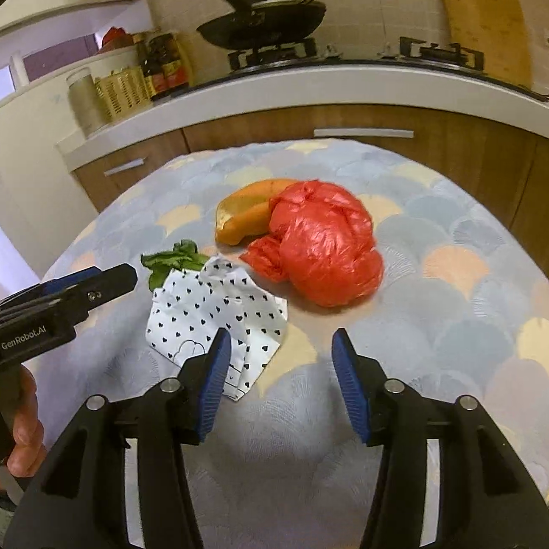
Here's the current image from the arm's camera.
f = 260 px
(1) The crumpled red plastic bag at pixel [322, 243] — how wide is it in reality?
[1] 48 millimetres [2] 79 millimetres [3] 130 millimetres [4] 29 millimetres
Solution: [2]
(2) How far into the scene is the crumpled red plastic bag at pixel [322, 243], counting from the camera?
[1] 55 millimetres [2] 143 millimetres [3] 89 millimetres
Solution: [2]
